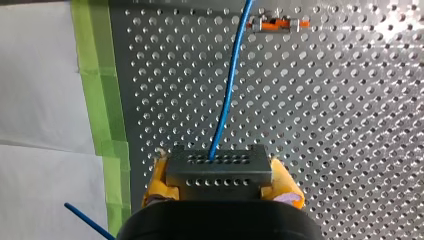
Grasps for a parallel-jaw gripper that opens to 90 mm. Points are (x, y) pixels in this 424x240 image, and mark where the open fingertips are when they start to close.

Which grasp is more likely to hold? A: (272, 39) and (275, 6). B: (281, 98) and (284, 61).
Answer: A

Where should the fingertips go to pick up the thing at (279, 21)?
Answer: [[273, 43], [276, 1]]

